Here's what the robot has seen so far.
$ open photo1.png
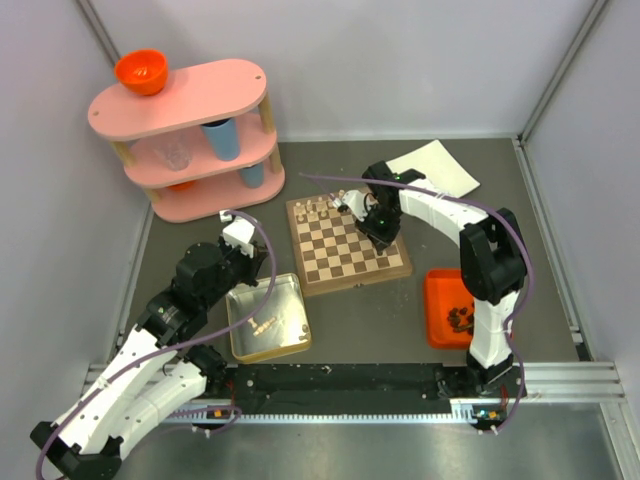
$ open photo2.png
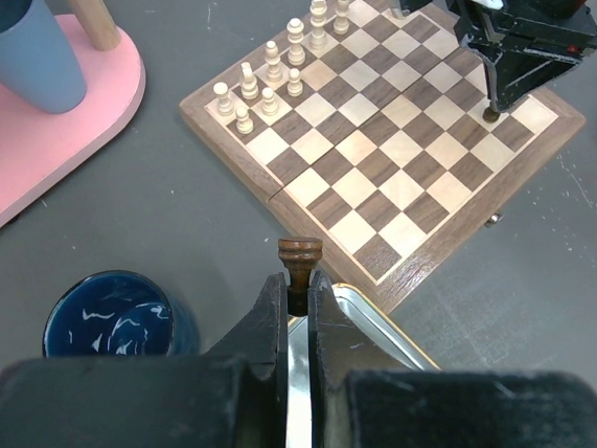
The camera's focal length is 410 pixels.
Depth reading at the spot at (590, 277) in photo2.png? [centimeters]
36 centimetres
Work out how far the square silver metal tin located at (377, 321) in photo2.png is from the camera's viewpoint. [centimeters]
31 centimetres
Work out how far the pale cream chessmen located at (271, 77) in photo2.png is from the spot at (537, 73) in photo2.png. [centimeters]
24 centimetres
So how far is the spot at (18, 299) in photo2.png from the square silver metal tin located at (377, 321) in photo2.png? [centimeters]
32 centimetres
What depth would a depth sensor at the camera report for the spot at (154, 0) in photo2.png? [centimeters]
50 centimetres
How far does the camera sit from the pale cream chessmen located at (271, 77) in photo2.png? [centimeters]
41 centimetres
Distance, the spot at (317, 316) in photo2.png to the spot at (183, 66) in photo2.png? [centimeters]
43 centimetres
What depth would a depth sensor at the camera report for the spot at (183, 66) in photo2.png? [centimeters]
46 centimetres
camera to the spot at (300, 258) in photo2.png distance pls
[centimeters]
14 centimetres
